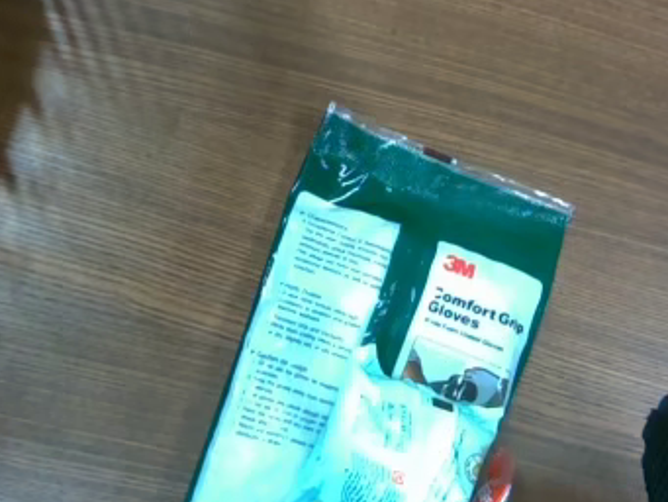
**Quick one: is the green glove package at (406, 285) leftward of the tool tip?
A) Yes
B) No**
B

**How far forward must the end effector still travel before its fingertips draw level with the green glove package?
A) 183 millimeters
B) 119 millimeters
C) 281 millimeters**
A

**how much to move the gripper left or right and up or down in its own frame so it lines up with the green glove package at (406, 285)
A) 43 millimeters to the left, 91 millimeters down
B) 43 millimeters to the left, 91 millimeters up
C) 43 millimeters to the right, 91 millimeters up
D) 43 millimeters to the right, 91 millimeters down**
D

